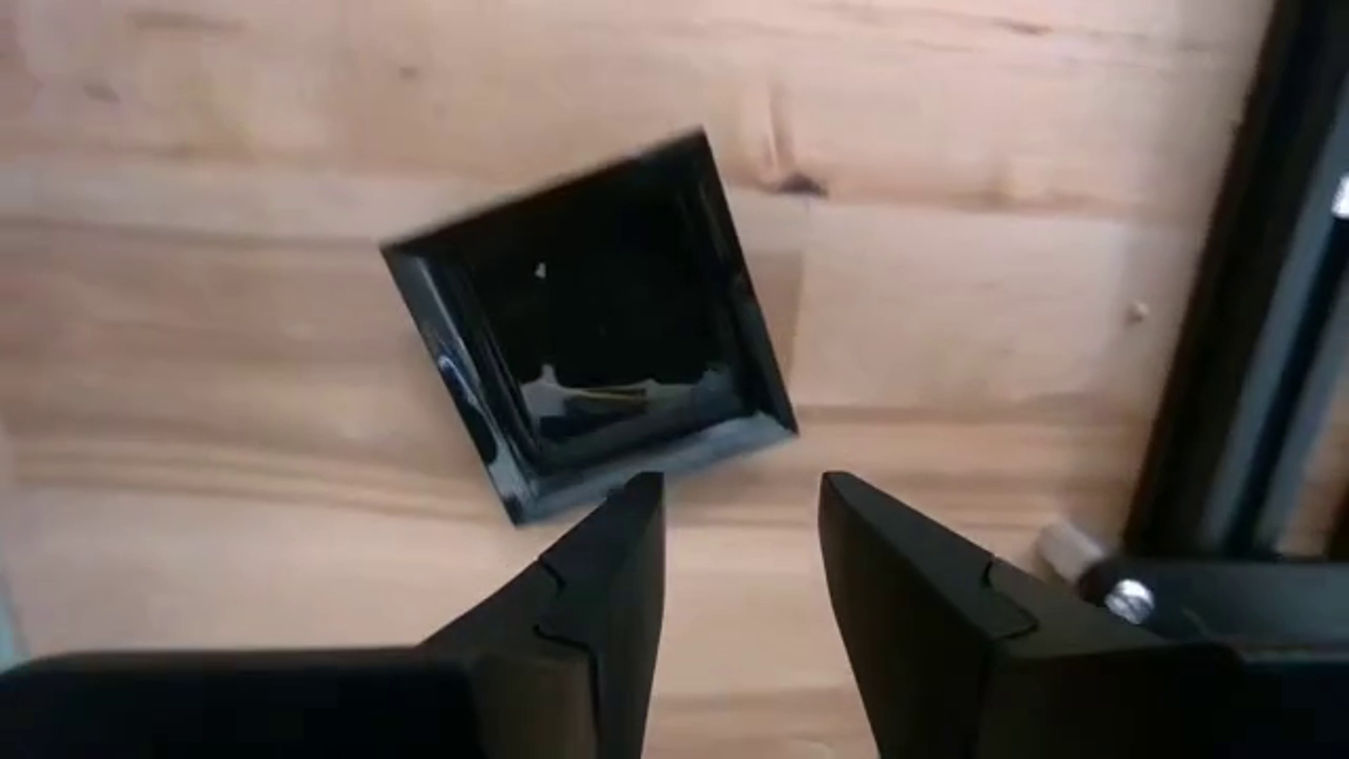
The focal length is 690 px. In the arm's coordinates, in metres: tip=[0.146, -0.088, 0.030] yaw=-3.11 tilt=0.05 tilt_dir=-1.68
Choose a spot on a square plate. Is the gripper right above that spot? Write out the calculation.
Square plate: pixel (591, 327)
Going straight down, the gripper lands at: (736, 411)
Gap right in the picture: about -0.030 m
Gap up in the picture: about 0.018 m
Picture right, in the arm's axes = (cos(yaw), sin(yaw)) = (cos(-3.11), sin(-3.11)) = (-1.000, -0.032)
Picture up, in the arm's axes = (-sin(yaw), cos(yaw)) = (0.032, -1.000)
Move = gap right * picture right + gap up * picture up = -0.030 * (-1.000, -0.032) + 0.018 * (0.032, -1.000) = (0.031, -0.017) m
Target = tip + move = (0.146, -0.088) + (0.031, -0.017) = (0.177, -0.105) m
Length of the move = sqrt(0.031^2 + (-0.017)^2) = 0.035 m
Lined up (within 0.02 m)? 0.035 >= 0.02, so no
